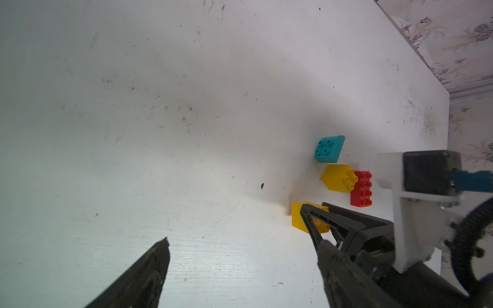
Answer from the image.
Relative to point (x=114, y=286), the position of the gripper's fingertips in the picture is higher.
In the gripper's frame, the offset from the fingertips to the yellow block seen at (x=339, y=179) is 15.6 cm to the right, 7.6 cm down and 17.0 cm forward.
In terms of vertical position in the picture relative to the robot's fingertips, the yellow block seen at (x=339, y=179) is further up.
